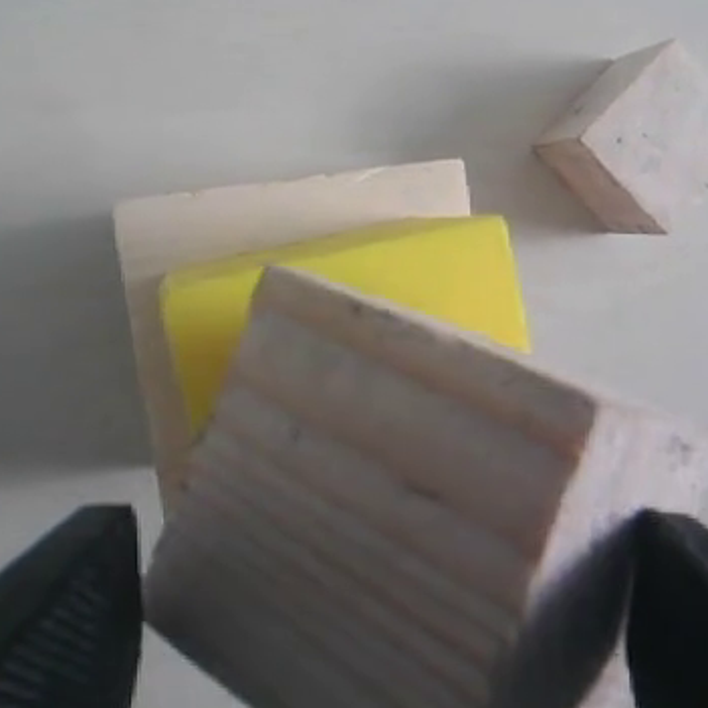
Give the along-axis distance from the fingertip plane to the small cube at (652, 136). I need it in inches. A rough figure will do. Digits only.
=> 7
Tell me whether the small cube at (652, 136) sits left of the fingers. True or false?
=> false
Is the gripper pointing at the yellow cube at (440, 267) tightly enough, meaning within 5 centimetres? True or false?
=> true
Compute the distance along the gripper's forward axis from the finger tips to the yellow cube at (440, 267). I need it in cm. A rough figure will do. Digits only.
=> 6
